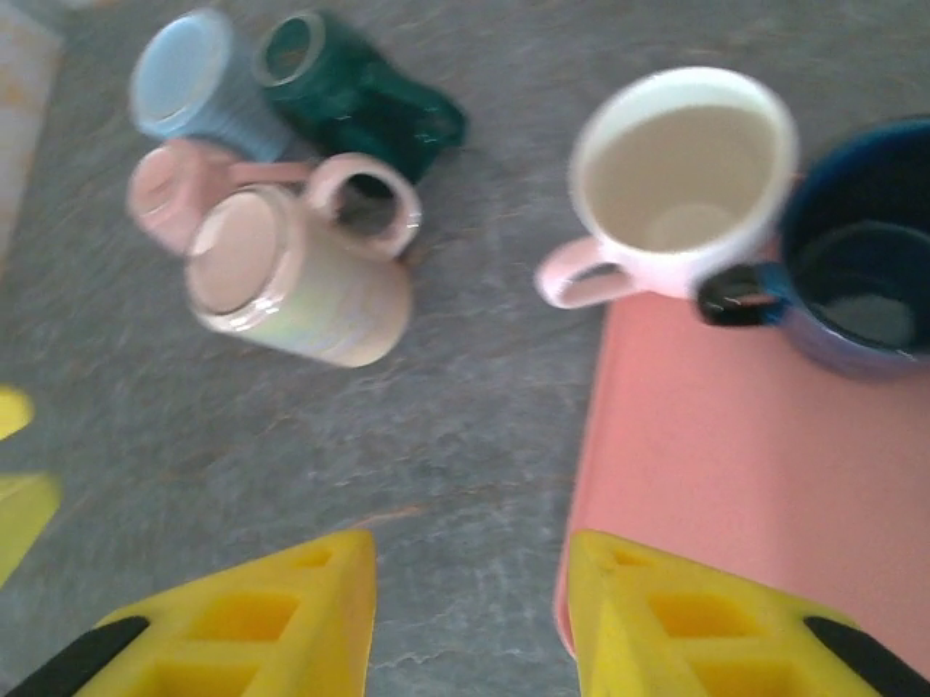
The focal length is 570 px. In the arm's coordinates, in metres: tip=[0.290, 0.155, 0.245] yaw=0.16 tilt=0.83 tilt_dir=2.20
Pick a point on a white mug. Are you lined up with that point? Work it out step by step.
White mug: at (680, 163)
Going straight down, the gripper lands at: (668, 515)
Error right in the image ≈ 0.030 m
Error up in the image ≈ 0.155 m
Image right, in the arm's axes = (cos(yaw), sin(yaw)) = (cos(0.16), sin(0.16)) = (0.987, 0.159)
Image up, in the arm's axes = (-sin(yaw), cos(yaw)) = (-0.159, 0.987)
Move = error right × image right + error up × image up = 0.030 × (0.987, 0.159) + 0.155 × (-0.159, 0.987) = (0.005, 0.158) m
Goal = tip + move = (0.290, 0.155) + (0.005, 0.158) = (0.295, 0.313) m
Distance to move = √(0.005² + 0.158²) = 0.158 m
Lined up (within 0.02 m)? 0.158 ≥ 0.02, so no
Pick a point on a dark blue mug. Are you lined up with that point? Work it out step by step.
Dark blue mug: at (858, 269)
Going straight down, the gripper lands at: (668, 515)
Error right in the image ≈ 0.101 m
Error up in the image ≈ 0.115 m
Image right, in the arm's axes = (cos(yaw), sin(yaw)) = (cos(0.16), sin(0.16)) = (0.987, 0.159)
Image up, in the arm's axes = (-sin(yaw), cos(yaw)) = (-0.159, 0.987)
Move = error right × image right + error up × image up = 0.101 × (0.987, 0.159) + 0.115 × (-0.159, 0.987) = (0.081, 0.130) m
Goal = tip + move = (0.290, 0.155) + (0.081, 0.130) = (0.371, 0.285) m
Distance to move = √(0.081² + 0.130²) = 0.153 m
Lined up (within 0.02 m)? 0.153 ≥ 0.02, so no
